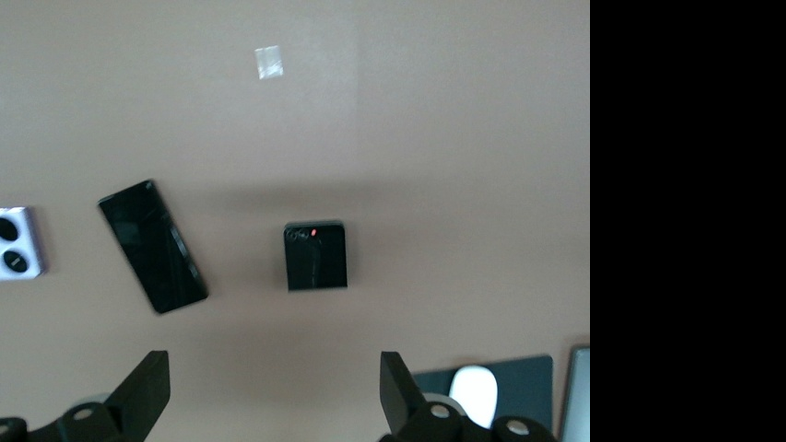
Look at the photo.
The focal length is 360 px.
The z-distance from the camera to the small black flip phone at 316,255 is 41.6 centimeters.
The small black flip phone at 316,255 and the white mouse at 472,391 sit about 28.1 centimeters from each other.
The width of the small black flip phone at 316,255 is 7.1 centimeters.
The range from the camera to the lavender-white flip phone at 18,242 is 41.4 centimeters.
